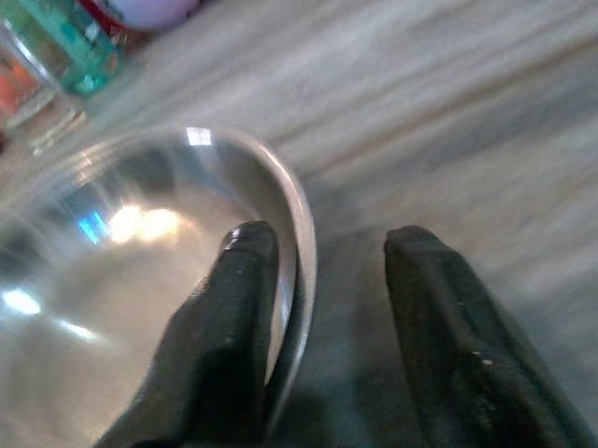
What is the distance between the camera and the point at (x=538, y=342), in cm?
7.1 centimetres
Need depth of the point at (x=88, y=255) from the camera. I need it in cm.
16.8 centimetres
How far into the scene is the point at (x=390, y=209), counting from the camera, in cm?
10.9 centimetres
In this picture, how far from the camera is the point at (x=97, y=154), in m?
0.168 metres
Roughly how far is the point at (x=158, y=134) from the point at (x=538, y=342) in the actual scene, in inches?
5.7 inches
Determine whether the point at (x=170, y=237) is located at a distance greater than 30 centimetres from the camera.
nope
